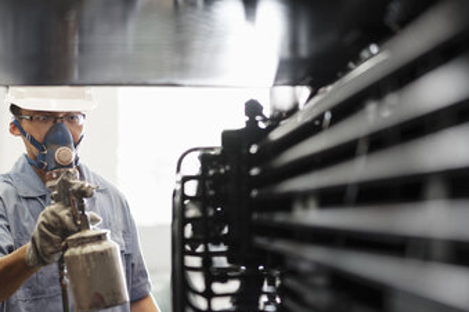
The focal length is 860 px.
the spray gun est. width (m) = 0.12
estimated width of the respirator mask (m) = 0.12
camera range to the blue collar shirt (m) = 2.28
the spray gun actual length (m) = 0.28
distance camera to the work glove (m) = 1.89
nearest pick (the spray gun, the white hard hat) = spray gun
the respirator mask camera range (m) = 2.21
